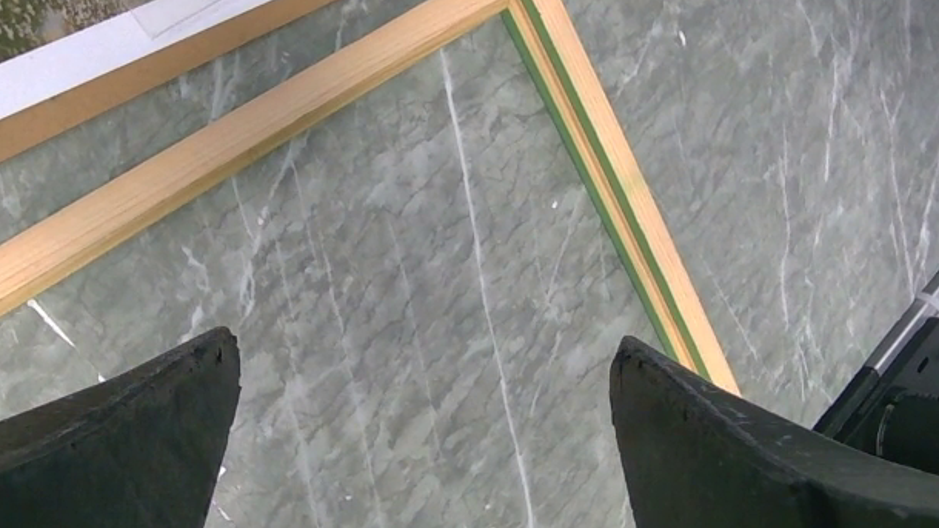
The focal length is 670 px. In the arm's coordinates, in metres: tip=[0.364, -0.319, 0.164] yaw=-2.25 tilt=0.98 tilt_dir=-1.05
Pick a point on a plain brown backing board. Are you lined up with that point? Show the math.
Plain brown backing board: pixel (30, 126)
Spot straight below the gripper: (271, 306)
Gap right in the image ≈ -0.088 m
Gap up in the image ≈ 0.066 m
Image right, in the arm's axes = (cos(yaw), sin(yaw)) = (cos(-2.25), sin(-2.25)) = (-0.628, -0.778)
Image up, in the arm's axes = (-sin(yaw), cos(yaw)) = (0.778, -0.628)
Move = gap right × image right + gap up × image up = -0.088 × (-0.628, -0.778) + 0.066 × (0.778, -0.628) = (0.107, 0.027) m
Target = tip + move = (0.364, -0.319) + (0.107, 0.027) = (0.471, -0.292) m
Distance to move = √(0.107² + 0.027²) = 0.110 m
Lined up (within 0.02 m)? 0.110 ≥ 0.02, so no
